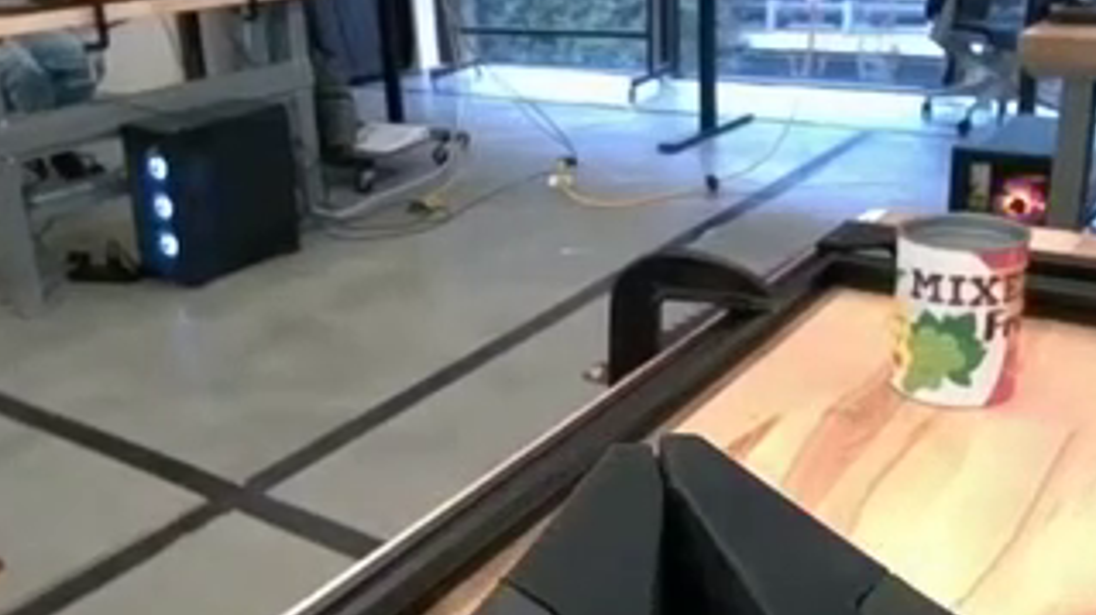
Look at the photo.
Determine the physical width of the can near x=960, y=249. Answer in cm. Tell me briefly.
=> Maybe 5.7 centimeters.
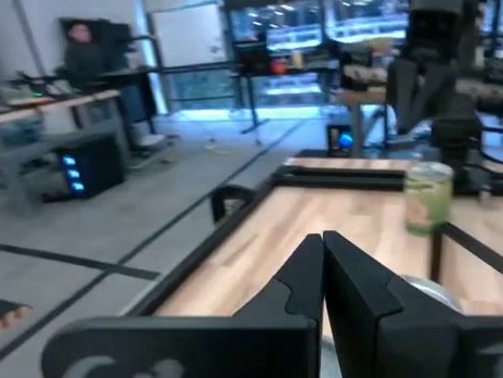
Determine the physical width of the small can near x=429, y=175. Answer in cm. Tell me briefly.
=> Maybe 6.7 centimeters.
